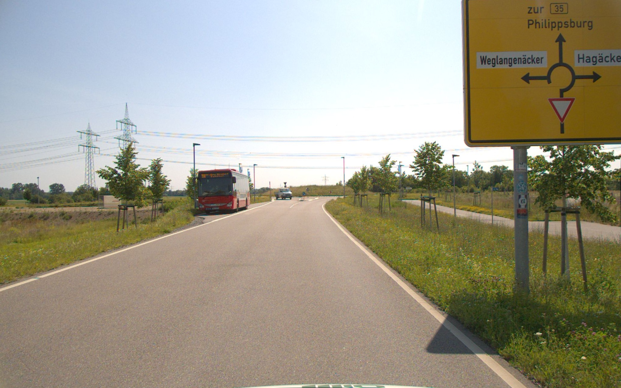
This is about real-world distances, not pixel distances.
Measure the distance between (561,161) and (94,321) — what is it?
891 cm

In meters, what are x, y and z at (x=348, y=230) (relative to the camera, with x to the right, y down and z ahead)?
(1.33, 1.52, 21.05)

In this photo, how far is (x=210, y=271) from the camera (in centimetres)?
981

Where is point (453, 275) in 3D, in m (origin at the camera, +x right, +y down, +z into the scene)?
(2.10, 1.24, 7.98)

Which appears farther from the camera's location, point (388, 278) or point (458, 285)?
point (388, 278)

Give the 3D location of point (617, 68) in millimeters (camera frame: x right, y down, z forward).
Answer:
(5032, -1949, 8708)

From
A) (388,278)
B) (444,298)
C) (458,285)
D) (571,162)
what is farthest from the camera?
(571,162)

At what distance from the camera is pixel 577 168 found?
11.3 m

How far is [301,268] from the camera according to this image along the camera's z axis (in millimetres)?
10348

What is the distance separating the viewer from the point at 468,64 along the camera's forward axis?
8.68m

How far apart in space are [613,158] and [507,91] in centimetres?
334

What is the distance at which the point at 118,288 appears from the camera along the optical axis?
8.14 m

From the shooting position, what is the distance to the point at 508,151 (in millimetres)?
9047

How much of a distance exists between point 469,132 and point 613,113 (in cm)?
241

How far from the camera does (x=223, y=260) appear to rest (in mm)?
11479

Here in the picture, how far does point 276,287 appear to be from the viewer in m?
8.08

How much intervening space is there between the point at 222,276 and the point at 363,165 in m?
42.8

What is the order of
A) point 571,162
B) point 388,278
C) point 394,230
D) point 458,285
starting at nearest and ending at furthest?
point 458,285 → point 388,278 → point 571,162 → point 394,230

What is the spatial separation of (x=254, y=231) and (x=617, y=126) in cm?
1375

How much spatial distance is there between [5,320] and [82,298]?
123 centimetres

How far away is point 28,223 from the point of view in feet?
204

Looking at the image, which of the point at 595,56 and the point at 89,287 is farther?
the point at 595,56
